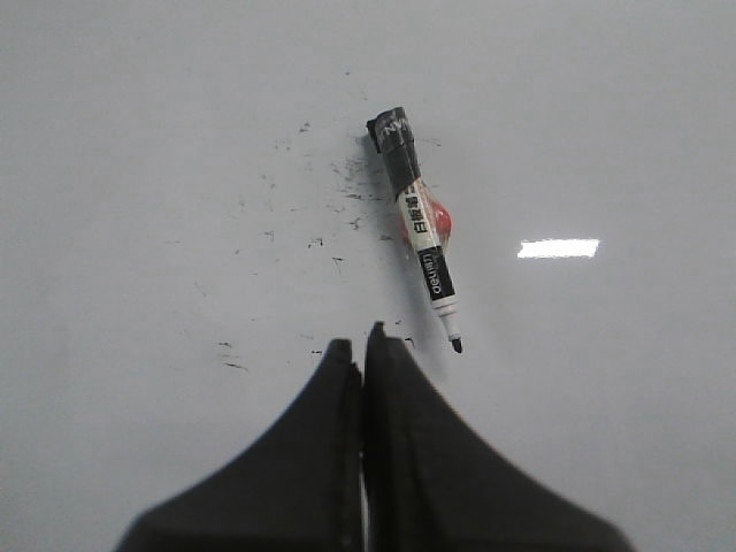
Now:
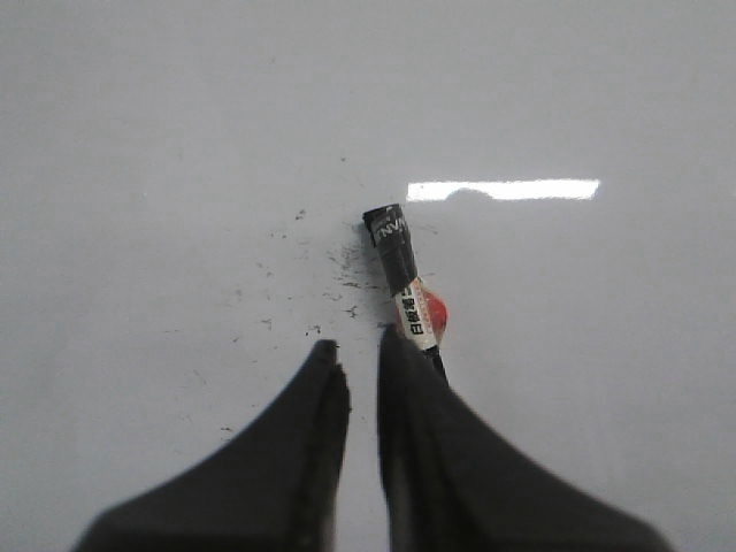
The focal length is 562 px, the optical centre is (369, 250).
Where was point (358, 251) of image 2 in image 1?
[361, 163]
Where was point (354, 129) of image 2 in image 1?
[358, 44]
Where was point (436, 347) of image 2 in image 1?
[440, 248]
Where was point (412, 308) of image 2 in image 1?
[415, 207]
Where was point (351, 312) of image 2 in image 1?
[354, 224]
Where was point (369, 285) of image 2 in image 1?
[373, 197]
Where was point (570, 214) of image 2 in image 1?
[574, 125]
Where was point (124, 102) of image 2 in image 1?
[136, 21]
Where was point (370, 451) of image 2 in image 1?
hidden
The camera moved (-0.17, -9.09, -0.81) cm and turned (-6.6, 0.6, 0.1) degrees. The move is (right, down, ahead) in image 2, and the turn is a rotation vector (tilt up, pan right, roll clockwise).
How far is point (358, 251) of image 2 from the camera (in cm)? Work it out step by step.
Same point in image 1: (361, 163)
Lens distortion: small
Corrected for the turn = (361, 163) rotated by (6.6, -0.6, -0.1) degrees = (355, 95)
Shift in y = 95 - 251 = -156 px
Pixels from centre = 95 - 250 = -155 px
Depth = (focal length × move down - pixels from centre × move ahead) / shift = (562 × (-9.09) - (-155) × (-0.81)) / (-156) = (-5108.58 - 125.55) / (-156) = -5234.13 / (-156) = 33.6 cm
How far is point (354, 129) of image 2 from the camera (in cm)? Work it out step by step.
Same point in image 1: (358, 44)
Lens distortion: small
Corrected for the turn = (358, 44) rotated by (6.6, -0.6, -0.1) degrees = (351, -33)
Shift in y = -33 - 129 = -162 px
Pixels from centre = -33 - 250 = -283 px
Depth = (focal length × move down - pixels from centre × move ahead) / shift = (562 × (-9.09) - (-283) × (-0.81)) / (-162) = (-5108.58 - 229.23) / (-162) = -5337.81 / (-162) = 32.9 cm
